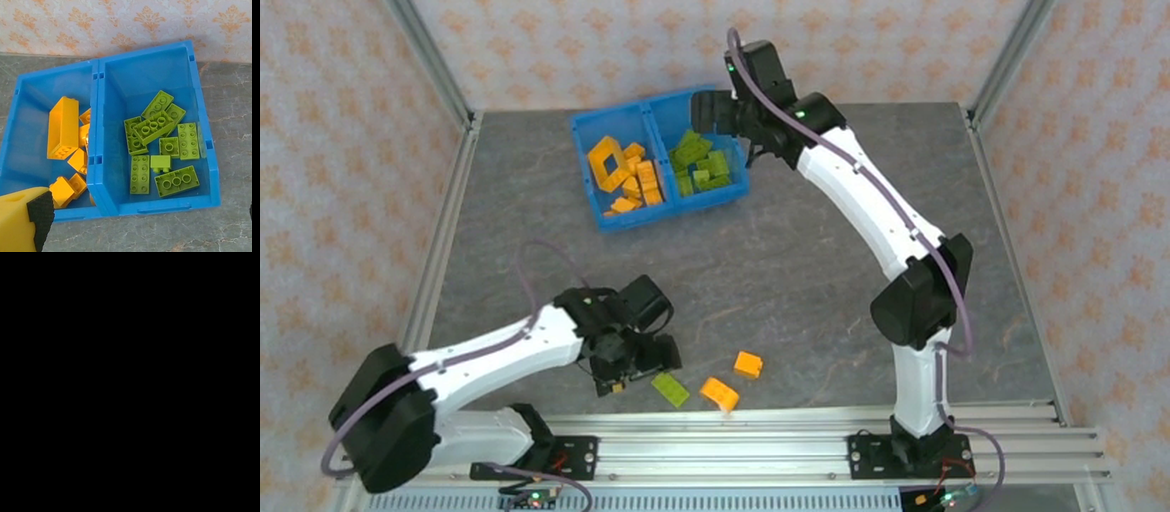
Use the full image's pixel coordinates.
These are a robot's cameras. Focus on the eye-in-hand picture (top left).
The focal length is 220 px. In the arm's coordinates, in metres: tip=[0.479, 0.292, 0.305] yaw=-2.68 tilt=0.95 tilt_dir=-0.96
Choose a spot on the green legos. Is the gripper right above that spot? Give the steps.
Green legos: at (163, 144)
Spot straight below the gripper: (191, 221)
Error right in the picture ≈ -0.036 m
Error up in the picture ≈ 0.120 m
Picture right, in the arm's axes = (cos(yaw), sin(yaw)) = (cos(-2.68), sin(-2.68)) = (-0.895, -0.445)
Picture up, in the arm's axes = (-sin(yaw), cos(yaw)) = (0.445, -0.895)
Move = error right × picture right + error up × picture up = -0.036 × (-0.895, -0.445) + 0.120 × (0.445, -0.895) = (0.086, -0.091) m
Target = tip + move = (0.479, 0.292) + (0.086, -0.091) = (0.565, 0.201) m
Distance to move = √(0.086² + (-0.091)²) = 0.125 m
Lined up (within 0.02 m)? 0.125 ≥ 0.02, so no
